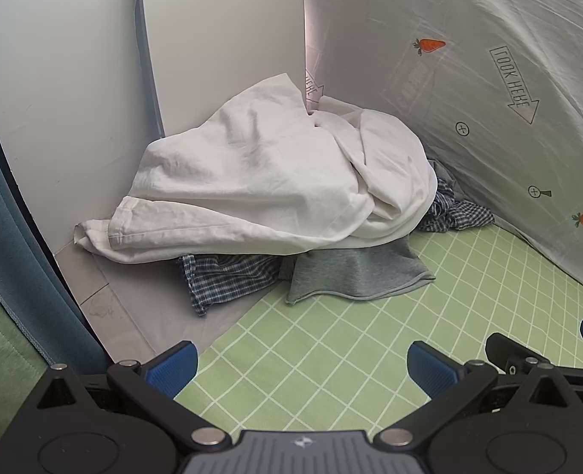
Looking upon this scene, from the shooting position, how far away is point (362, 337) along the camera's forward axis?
38.3cm

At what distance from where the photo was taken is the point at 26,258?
0.24 metres

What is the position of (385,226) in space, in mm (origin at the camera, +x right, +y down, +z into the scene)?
(121, -15, 407)

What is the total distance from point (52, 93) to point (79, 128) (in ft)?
0.27

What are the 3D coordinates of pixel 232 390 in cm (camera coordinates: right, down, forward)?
(-6.6, 16.9, 32.8)

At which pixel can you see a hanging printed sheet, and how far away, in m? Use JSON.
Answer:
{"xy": [495, 86], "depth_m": 0.446}

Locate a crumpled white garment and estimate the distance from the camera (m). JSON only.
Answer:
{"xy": [269, 188], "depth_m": 0.401}

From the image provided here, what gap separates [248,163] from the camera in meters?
0.44

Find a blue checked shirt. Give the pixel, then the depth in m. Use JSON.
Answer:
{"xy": [226, 278], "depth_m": 0.411}

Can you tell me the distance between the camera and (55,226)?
1.510 feet

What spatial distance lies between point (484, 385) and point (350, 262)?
13.38 inches

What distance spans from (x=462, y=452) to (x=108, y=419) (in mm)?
78

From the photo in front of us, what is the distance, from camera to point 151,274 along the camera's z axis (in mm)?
446

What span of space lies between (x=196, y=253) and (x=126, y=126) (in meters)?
0.29

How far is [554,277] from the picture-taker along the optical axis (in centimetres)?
47.9

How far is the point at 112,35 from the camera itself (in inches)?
14.86

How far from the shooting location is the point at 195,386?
0.33 metres

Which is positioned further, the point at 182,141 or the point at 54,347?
the point at 182,141

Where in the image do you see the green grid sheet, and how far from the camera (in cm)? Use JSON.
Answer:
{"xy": [345, 342], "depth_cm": 37.7}

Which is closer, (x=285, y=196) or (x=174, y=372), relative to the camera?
(x=174, y=372)

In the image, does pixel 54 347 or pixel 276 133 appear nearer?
pixel 54 347
